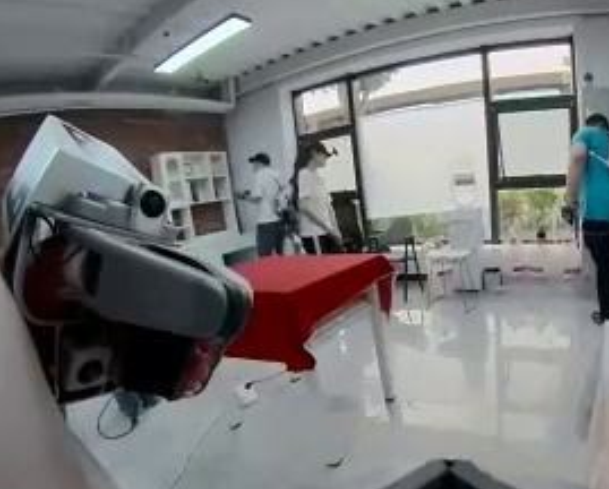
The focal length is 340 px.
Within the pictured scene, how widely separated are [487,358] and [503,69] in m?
3.074

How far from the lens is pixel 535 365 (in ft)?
5.146

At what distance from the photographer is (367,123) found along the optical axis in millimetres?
4245

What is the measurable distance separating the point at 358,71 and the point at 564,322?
12.271 ft

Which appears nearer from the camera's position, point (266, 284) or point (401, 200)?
point (266, 284)

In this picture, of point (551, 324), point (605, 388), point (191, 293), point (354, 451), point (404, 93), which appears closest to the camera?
point (191, 293)

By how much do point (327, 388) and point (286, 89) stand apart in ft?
13.178

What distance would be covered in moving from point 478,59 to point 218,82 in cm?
350.3

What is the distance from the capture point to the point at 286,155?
4715 millimetres

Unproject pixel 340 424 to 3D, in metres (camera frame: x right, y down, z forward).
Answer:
(0.129, 0.882, 1.588)

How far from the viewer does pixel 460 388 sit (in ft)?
5.264

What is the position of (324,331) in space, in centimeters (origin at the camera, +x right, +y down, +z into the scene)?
(6.7, 32.6, 130.4)

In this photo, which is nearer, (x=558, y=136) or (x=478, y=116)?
(x=558, y=136)

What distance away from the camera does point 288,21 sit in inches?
135.20

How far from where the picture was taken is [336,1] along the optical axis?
3042mm

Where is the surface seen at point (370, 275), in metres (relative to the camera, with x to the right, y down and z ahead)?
(0.280, 0.132, 1.506)

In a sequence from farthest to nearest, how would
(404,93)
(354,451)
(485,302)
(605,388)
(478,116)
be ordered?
1. (404,93)
2. (478,116)
3. (485,302)
4. (354,451)
5. (605,388)

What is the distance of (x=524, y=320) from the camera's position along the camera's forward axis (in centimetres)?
217.3

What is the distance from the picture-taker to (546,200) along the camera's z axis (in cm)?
296.4

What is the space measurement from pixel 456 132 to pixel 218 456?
3.651 m

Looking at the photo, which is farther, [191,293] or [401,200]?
[401,200]

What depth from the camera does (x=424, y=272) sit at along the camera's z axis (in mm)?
3417

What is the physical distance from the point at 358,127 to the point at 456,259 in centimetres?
234.3
